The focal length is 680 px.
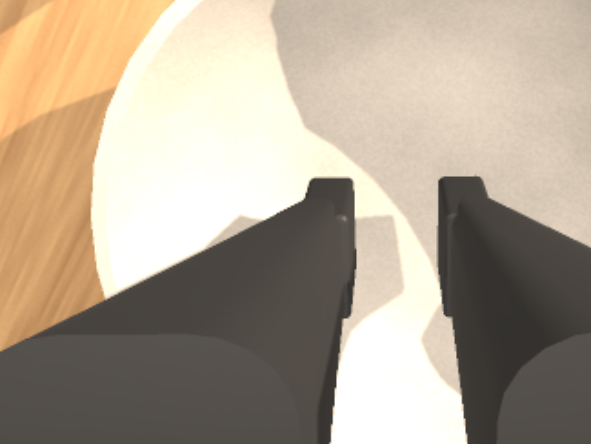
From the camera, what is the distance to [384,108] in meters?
0.14

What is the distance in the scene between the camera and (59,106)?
0.17m

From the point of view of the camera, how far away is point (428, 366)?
155 mm

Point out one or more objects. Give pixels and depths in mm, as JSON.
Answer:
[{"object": "bowl", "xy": [420, 95], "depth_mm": 136}]

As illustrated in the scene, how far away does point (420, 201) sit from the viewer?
0.473 feet
